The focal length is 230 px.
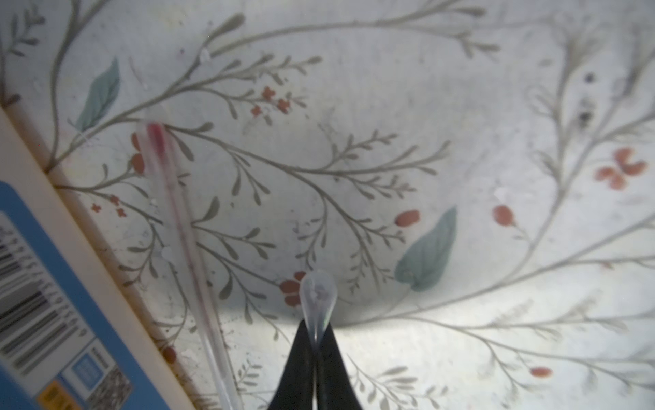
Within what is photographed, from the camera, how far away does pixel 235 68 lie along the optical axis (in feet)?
0.233

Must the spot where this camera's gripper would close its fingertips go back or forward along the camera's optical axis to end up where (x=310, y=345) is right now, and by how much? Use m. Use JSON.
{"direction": "back", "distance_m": 0.018}

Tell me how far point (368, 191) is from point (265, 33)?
55 millimetres

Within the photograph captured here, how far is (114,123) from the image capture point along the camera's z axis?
80 millimetres

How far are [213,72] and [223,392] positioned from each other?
0.458 feet

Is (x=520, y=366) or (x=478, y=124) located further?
(x=520, y=366)

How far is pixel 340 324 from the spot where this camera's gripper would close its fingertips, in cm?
1.2

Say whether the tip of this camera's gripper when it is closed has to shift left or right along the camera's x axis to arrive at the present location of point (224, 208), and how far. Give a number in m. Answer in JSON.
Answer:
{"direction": "left", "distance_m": 0.033}

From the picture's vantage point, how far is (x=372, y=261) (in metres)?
0.087

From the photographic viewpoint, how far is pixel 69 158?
86 millimetres

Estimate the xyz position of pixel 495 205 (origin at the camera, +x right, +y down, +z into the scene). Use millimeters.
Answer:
(60, 2, 76)

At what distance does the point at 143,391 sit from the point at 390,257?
0.114m

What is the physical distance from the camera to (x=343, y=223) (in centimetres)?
8.3

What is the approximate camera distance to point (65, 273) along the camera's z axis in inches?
3.19

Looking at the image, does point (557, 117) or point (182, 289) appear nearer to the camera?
point (557, 117)

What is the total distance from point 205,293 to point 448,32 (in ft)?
0.402

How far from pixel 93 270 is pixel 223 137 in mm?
74

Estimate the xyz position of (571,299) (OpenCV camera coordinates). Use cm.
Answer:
(9.3, 3.4, 8.4)

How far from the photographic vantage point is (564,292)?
0.083 metres

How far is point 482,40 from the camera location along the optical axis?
63mm

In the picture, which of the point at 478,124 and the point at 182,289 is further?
the point at 182,289

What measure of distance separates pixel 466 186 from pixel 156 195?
11.1cm

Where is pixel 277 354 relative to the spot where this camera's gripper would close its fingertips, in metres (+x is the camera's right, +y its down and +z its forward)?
(-0.017, 0.017, 0.013)

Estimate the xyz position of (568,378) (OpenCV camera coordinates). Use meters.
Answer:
(0.104, 0.069, 0.094)

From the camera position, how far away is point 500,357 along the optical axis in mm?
95
